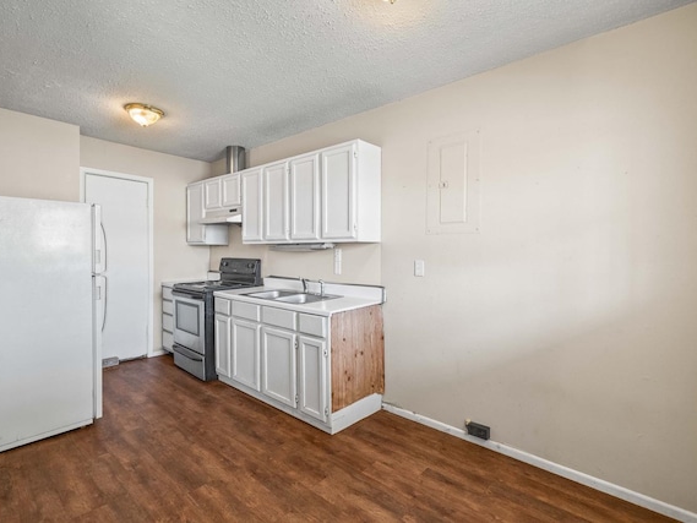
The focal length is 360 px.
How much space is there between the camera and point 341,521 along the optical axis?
175 centimetres

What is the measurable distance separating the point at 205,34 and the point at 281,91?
782 millimetres

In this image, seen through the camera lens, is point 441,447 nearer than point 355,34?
No

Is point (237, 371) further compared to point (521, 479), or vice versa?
point (237, 371)

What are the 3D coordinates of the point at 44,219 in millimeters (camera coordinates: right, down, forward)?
(-2077, -284, 2374)

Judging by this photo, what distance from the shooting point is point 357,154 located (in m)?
2.80

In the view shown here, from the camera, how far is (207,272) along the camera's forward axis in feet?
15.8

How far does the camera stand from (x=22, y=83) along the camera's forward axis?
2500 mm

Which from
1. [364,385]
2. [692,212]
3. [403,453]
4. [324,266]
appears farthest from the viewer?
[324,266]

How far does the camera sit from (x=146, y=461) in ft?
7.15

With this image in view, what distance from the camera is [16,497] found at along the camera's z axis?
1841 millimetres

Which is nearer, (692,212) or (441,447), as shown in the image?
(692,212)

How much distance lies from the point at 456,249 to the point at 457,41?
4.23 ft

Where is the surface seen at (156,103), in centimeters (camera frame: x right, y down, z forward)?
(-157, -128, 286)

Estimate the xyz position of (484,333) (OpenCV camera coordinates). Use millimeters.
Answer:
(912, 487, 2465)

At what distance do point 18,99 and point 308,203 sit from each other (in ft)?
7.97

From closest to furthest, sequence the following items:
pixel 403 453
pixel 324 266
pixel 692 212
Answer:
pixel 692 212 < pixel 403 453 < pixel 324 266

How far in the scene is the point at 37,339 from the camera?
7.71 ft

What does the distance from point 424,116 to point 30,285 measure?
3.01 meters

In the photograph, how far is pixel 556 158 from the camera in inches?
86.1

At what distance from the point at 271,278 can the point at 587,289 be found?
112 inches

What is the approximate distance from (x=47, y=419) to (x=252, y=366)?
1.43 metres

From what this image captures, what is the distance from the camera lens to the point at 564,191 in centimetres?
216
